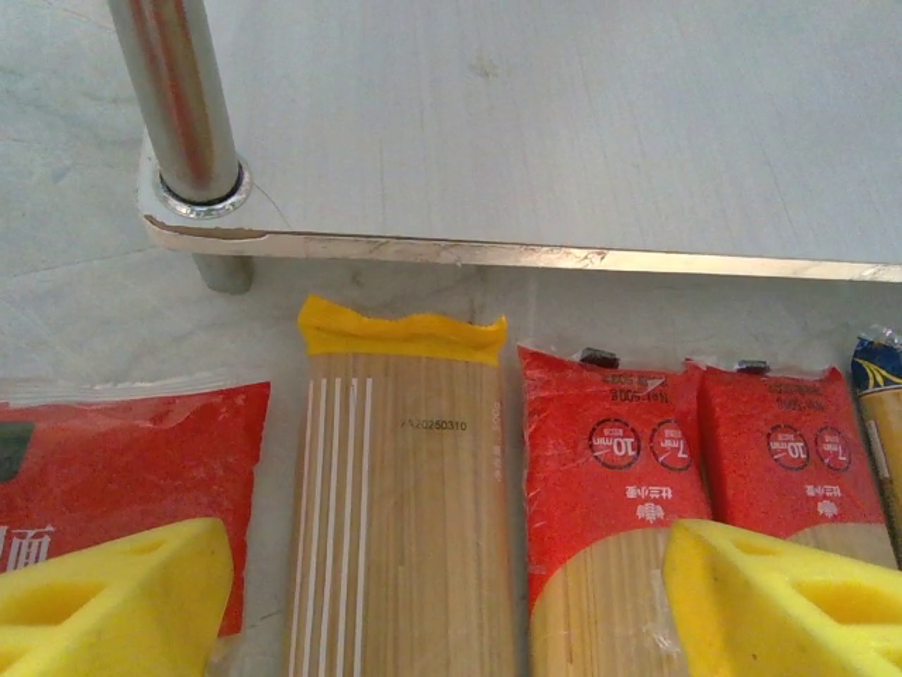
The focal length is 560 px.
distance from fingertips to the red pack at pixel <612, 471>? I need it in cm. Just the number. 14.6
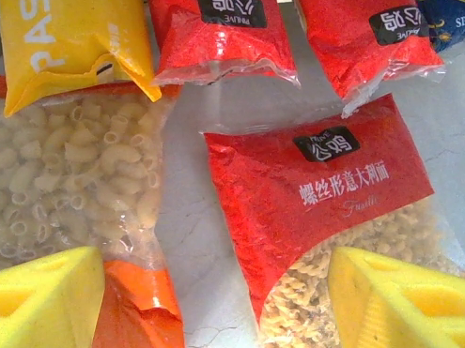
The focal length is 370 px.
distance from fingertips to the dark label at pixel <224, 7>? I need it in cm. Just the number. 13.9
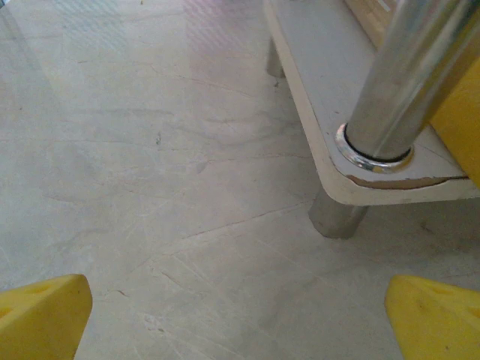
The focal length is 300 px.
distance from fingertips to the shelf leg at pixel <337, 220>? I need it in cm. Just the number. 7.9
